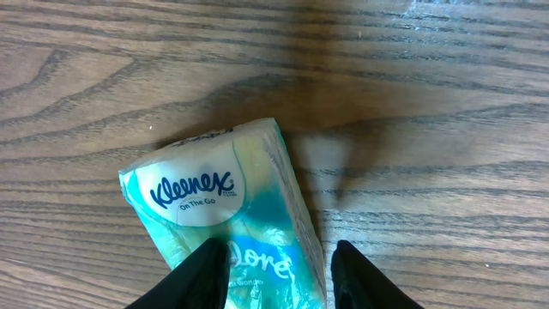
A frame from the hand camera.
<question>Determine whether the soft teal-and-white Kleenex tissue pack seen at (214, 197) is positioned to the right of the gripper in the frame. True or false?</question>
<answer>false</answer>
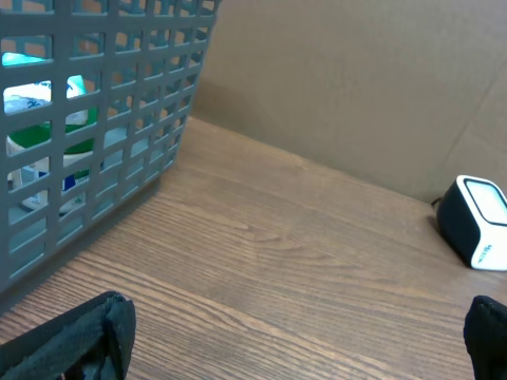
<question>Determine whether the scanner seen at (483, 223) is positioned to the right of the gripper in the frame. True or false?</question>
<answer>true</answer>
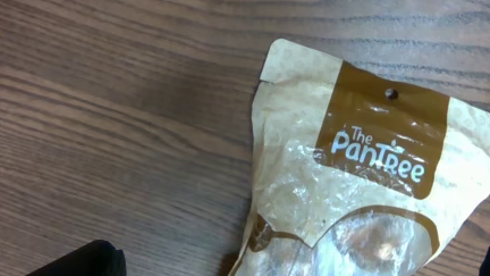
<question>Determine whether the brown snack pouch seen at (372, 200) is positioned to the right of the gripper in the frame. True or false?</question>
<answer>true</answer>
